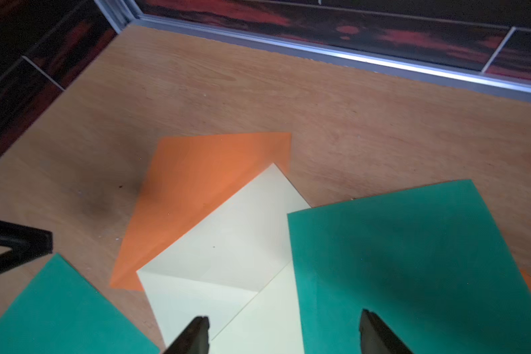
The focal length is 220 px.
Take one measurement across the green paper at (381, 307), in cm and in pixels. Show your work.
True span ≈ 18.8 cm
Edges: (301, 317), (528, 289)
Span in the image = √((528 - 301)² + (317 - 289)²) = 229 px
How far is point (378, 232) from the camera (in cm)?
22.0
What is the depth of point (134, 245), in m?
0.26
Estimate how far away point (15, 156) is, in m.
0.36
